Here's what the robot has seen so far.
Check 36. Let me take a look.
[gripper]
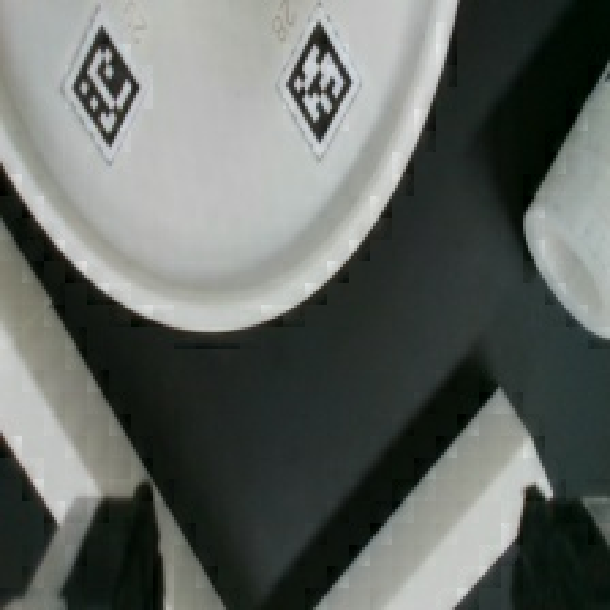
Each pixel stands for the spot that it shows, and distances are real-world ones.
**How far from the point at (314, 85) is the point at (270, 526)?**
12 cm

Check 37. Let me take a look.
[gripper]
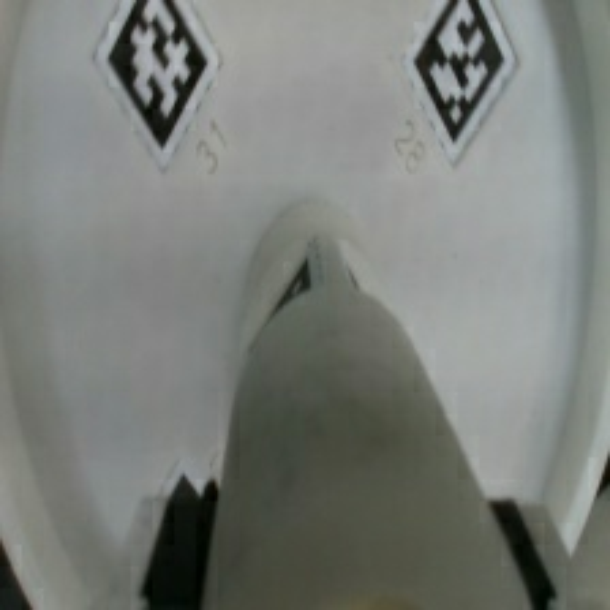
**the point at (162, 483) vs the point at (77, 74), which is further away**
The point at (162, 483)

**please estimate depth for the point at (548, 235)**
14 cm

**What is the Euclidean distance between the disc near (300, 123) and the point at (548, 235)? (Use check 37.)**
8 cm

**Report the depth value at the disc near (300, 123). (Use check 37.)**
13 cm

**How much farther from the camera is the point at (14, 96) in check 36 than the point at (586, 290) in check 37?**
3 cm

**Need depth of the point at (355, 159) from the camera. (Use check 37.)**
13 cm

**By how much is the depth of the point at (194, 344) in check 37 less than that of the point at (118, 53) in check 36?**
4 cm

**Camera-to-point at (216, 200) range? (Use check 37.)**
13 cm

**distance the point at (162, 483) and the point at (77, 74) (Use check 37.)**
8 cm

